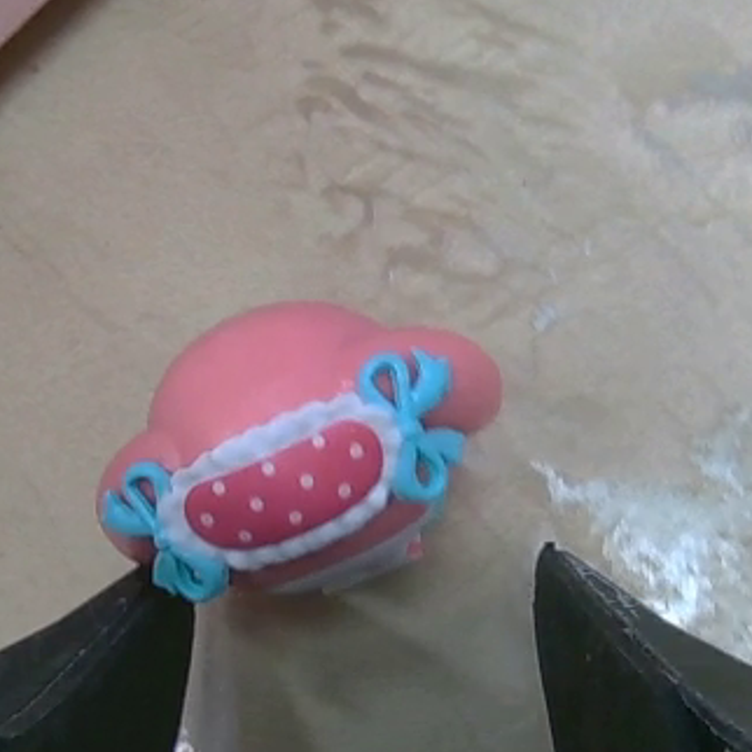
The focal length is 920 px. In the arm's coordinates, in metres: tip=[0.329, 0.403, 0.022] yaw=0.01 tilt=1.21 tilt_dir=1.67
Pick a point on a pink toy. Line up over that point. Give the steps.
Pink toy: at (300, 447)
Spot straight below the gripper: (360, 573)
Offset right in the picture ≈ 0.003 m
Offset up in the picture ≈ 0.007 m
Picture right, in the arm's axes = (cos(yaw), sin(yaw)) = (cos(0.01), sin(0.01)) = (1.000, 0.010)
Picture up, in the arm's axes = (-sin(yaw), cos(yaw)) = (-0.010, 1.000)
Move = offset right × picture right + offset up × picture up = 0.003 × (1.000, 0.010) + 0.007 × (-0.010, 1.000) = (0.003, 0.007) m
Target = tip + move = (0.329, 0.403) + (0.003, 0.007) = (0.332, 0.410) m
Length of the move = √(0.003² + 0.007²) = 0.008 m
Lined up to begin with (within 0.02 m)? 0.008 < 0.02, so yes
